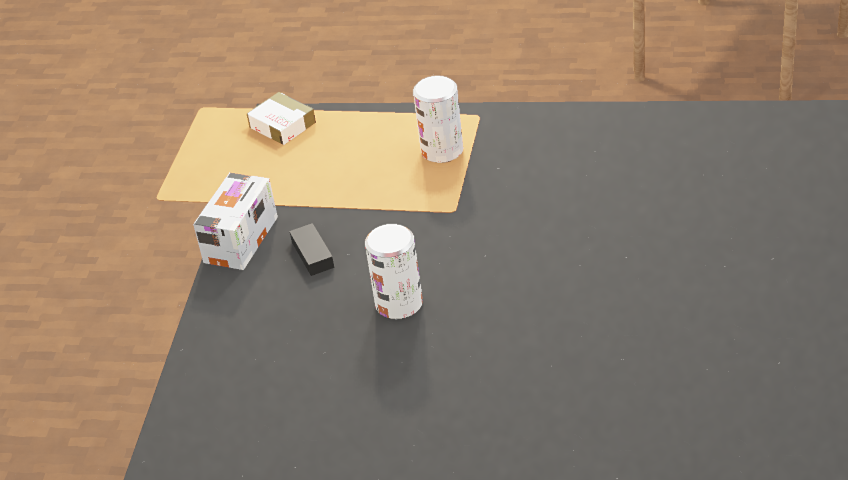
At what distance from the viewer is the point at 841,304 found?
78.76 inches

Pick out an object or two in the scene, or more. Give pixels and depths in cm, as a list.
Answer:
- box [235, 221]: 214.1 cm
- can [438, 119]: 225.5 cm

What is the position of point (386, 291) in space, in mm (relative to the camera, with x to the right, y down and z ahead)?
(-51, 69, 2028)

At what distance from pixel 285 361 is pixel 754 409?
2.028 feet

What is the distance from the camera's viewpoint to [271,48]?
4.032 metres

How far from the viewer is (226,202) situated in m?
2.175

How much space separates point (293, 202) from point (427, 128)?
0.759 feet

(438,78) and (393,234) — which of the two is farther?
(438,78)

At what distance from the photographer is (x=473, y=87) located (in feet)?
12.474

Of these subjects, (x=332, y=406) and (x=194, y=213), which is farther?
(x=194, y=213)

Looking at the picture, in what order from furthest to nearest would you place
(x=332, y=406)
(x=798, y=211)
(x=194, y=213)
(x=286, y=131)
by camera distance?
(x=194, y=213), (x=286, y=131), (x=798, y=211), (x=332, y=406)

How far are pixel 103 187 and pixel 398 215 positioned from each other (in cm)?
159.4

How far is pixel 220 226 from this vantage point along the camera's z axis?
2.135 m

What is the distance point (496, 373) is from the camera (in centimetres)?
196.9

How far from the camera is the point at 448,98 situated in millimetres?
2238

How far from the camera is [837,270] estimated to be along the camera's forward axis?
2050mm

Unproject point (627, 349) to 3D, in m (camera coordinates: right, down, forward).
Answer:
(0.267, 0.144, 1.978)

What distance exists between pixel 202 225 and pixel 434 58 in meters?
1.864
